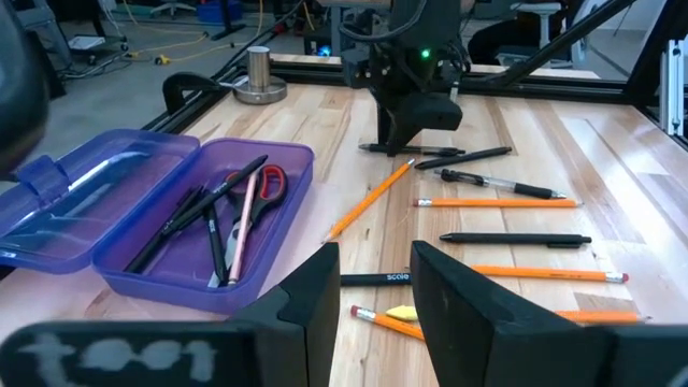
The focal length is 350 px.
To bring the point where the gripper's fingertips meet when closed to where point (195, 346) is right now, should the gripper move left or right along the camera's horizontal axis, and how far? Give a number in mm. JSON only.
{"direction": "left", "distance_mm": 26}

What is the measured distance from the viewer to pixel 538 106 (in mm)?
602

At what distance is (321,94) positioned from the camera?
64.9 centimetres

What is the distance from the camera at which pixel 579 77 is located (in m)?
0.680

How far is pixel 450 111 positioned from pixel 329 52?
7.501 ft

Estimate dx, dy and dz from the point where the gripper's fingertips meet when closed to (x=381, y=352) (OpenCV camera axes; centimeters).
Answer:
(1.5, 9.4, 14.4)

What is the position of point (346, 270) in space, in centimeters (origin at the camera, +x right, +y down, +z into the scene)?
(0.0, 6.6, 31.5)

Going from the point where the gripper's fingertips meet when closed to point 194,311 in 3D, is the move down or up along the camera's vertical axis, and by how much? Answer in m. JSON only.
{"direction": "down", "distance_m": 0.072}

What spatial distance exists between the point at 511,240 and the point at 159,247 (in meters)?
0.338

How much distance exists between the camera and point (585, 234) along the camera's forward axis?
350mm

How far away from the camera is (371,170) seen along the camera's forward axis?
44.5cm

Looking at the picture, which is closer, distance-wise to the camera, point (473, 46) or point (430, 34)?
point (430, 34)

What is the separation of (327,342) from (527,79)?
71.9cm

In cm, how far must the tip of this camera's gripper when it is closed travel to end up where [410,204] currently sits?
28.6

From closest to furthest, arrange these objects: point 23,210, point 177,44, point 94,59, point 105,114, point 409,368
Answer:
point 409,368
point 23,210
point 105,114
point 94,59
point 177,44

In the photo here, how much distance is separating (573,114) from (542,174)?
0.734 ft

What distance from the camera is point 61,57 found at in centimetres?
315.4

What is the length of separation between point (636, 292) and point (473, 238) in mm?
139

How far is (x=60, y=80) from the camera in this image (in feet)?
10.009

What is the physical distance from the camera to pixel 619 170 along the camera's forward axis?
17.46 inches

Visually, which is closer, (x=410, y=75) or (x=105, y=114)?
(x=410, y=75)

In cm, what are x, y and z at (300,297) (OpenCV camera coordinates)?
(-0.9, 2.0, 6.9)

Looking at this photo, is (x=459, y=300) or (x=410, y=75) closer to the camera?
(x=459, y=300)

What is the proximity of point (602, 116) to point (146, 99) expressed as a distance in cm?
307.3

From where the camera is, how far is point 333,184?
1.382 ft

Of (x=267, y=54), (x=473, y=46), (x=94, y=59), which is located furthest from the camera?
(x=94, y=59)

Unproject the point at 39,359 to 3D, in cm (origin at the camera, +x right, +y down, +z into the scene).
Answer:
(-3.2, 1.7, 3.6)
